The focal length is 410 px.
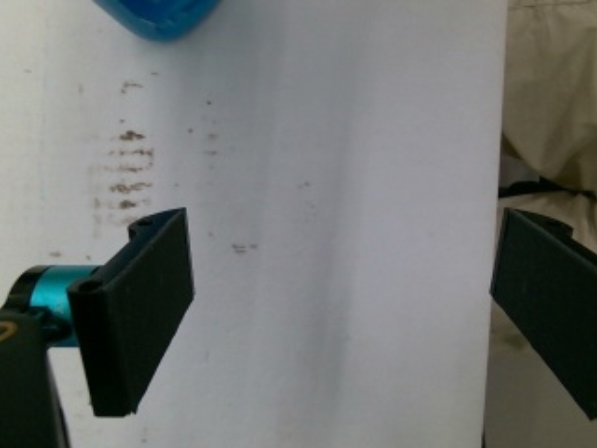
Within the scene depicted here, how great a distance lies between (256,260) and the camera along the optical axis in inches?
10.42

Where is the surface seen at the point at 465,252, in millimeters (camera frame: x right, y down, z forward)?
(106, 18, 253)

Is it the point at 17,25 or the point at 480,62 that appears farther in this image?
the point at 17,25

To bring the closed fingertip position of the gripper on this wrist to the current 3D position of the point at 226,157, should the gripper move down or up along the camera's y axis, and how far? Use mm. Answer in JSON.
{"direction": "up", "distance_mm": 51}

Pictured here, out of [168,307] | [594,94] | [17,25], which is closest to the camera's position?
[168,307]

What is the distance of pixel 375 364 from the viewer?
0.260 metres

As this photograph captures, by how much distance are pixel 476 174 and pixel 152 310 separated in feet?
0.736

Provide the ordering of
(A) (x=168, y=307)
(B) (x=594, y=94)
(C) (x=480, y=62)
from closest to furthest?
(A) (x=168, y=307) < (C) (x=480, y=62) < (B) (x=594, y=94)

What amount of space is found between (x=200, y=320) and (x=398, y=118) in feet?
0.600

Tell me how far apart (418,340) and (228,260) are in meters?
0.133

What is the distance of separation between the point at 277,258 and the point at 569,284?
19.6 cm

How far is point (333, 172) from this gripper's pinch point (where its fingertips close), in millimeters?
152

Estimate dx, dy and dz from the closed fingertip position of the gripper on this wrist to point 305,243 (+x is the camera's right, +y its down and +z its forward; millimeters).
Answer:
(-8, 5, 148)

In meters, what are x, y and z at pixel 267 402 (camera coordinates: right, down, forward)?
(-0.020, 0.117, 0.266)

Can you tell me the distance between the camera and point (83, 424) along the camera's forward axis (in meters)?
0.277

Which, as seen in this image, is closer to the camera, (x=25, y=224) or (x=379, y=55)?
(x=379, y=55)

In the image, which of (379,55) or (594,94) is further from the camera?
(594,94)

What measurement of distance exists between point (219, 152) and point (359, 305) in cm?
13.4

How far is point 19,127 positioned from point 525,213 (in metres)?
0.309

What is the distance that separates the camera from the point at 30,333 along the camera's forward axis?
0.213 feet

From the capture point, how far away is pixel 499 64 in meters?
0.248

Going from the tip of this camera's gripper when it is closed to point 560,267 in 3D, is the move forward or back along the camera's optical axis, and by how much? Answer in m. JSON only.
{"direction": "back", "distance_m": 0.031}

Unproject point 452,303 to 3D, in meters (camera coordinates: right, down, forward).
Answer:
(0.098, 0.050, 0.254)

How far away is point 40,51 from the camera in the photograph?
0.274 m

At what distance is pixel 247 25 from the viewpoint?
26.2 centimetres

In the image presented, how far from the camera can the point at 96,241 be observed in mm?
274

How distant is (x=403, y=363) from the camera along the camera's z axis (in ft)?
0.846
